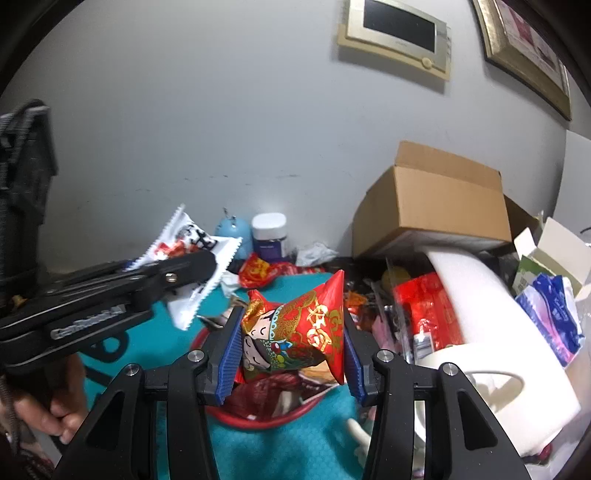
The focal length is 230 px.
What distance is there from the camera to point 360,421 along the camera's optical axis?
7.89 inches

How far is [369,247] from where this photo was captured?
0.357 meters

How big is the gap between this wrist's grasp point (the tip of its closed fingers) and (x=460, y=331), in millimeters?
178

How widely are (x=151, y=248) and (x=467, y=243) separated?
38.8cm

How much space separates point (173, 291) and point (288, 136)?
14.63 inches

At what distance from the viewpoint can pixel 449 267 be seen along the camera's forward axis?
9.49 inches

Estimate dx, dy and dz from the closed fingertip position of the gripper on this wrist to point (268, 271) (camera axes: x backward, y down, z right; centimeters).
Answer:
(-29.6, 0.1, -4.3)

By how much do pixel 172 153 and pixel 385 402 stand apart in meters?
0.530

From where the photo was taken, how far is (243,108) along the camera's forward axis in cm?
36.7

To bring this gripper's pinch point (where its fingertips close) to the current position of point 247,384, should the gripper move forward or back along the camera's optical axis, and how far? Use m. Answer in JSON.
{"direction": "forward", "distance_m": 0.072}

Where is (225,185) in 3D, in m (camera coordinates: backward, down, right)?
(-0.454, -0.140, -0.138)

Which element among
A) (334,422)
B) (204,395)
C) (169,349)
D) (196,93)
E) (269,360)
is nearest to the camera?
(204,395)

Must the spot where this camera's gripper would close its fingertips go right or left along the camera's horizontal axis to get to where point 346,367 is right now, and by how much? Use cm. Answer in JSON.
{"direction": "right", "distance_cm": 2.2}

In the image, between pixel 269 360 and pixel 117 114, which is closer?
pixel 269 360

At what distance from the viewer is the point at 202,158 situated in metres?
0.424

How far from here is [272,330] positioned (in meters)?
0.093

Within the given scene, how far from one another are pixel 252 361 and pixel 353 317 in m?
0.280

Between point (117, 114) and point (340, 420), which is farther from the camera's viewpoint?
point (117, 114)

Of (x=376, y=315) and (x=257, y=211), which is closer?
(x=376, y=315)

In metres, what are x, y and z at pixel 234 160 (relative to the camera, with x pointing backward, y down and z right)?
(-0.425, -0.186, -0.115)

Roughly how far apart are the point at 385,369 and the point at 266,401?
6.50 inches

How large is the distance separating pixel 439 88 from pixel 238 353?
54.7cm

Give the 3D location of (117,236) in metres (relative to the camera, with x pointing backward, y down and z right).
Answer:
(-0.535, -0.044, -0.519)

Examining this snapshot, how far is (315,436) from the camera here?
0.635 ft

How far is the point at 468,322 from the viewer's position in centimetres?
16.6

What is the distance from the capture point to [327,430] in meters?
0.198

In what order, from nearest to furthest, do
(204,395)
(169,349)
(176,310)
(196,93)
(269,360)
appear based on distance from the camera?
(204,395) < (269,360) < (176,310) < (169,349) < (196,93)
